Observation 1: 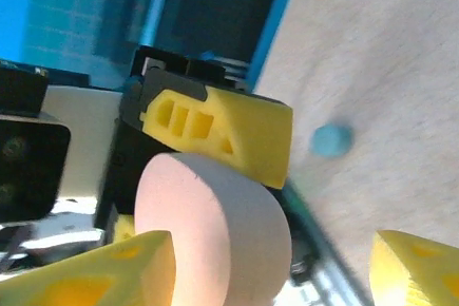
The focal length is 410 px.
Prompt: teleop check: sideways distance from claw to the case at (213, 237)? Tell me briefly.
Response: Looks like 14 mm to the left.

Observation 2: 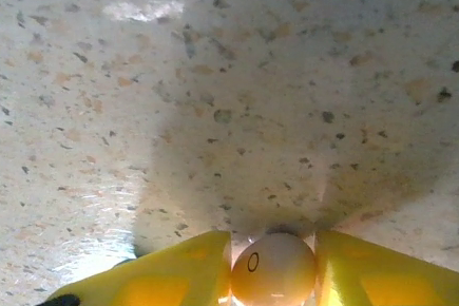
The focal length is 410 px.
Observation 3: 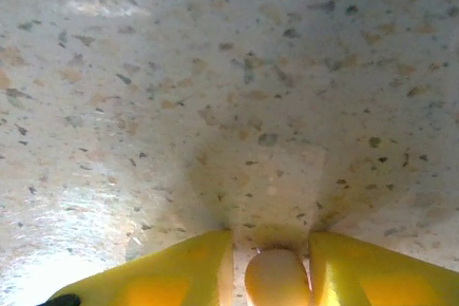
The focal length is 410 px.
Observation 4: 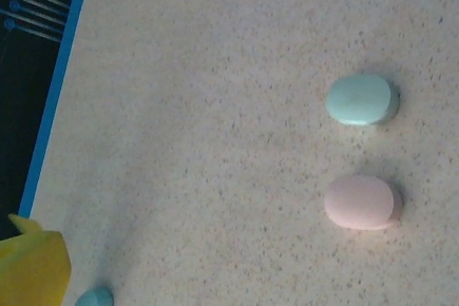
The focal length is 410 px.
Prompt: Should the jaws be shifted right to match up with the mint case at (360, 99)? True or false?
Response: True.

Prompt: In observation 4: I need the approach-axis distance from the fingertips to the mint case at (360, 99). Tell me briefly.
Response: The mint case at (360, 99): 235 mm.

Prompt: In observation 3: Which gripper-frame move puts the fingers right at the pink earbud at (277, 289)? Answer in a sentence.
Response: Travel 1 mm to the right, 1 mm down and 9 mm back.

